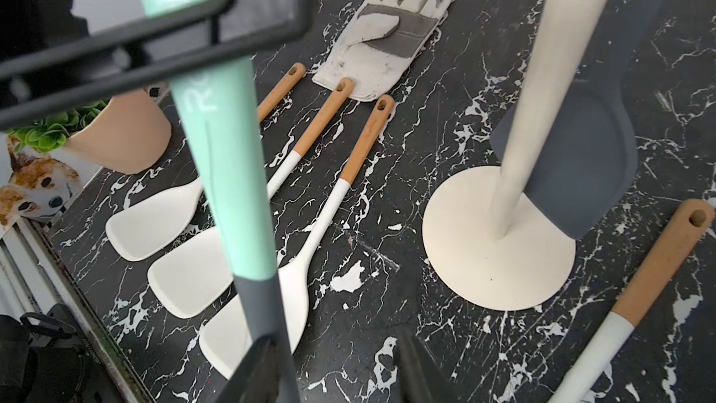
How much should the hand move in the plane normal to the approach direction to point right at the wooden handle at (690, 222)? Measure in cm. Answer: 31.0 centimetres to the right, then 9.0 centimetres down
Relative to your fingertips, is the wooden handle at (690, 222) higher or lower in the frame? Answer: Higher
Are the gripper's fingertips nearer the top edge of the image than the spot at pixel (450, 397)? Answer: Yes
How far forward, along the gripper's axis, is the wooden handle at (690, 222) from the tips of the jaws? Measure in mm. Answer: Around 182 millimetres
